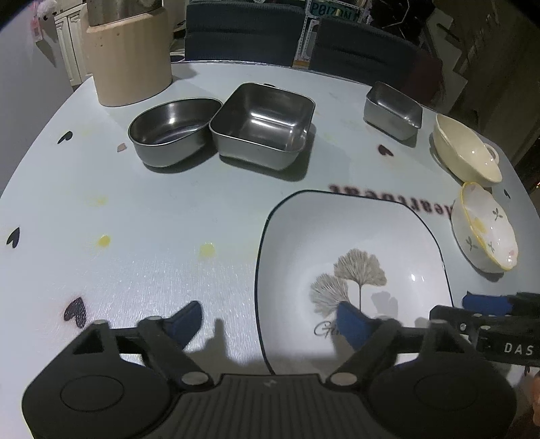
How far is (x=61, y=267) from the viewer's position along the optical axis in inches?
7.30

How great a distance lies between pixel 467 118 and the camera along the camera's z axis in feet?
6.320

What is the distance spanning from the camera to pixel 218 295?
20.1 cm

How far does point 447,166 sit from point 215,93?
0.405 metres

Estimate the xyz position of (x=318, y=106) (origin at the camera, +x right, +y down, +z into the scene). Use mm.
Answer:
(81, -225, 360)

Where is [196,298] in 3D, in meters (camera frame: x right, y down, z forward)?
(-0.059, 0.043, 0.197)

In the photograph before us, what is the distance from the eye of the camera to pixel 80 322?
0.550ft

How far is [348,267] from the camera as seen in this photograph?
0.228 meters

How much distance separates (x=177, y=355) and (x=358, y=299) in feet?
0.591

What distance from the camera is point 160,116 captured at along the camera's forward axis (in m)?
0.256

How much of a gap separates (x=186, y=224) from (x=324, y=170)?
169 mm

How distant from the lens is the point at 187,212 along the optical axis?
23.3 centimetres

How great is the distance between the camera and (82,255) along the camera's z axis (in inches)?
7.69

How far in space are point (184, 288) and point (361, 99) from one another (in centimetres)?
45.9

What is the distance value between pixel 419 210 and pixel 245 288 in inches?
9.50

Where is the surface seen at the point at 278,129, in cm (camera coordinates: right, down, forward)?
(1.3, -15.3, 30.9)

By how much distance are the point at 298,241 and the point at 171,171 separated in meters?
0.158

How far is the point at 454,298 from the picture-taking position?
0.229 meters

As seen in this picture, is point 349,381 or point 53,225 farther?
point 53,225

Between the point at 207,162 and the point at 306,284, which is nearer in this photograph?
the point at 306,284

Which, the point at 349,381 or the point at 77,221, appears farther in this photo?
the point at 77,221

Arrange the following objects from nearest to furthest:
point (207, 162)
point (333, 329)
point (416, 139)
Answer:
point (333, 329) → point (207, 162) → point (416, 139)

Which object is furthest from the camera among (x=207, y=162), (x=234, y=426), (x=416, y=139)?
(x=416, y=139)
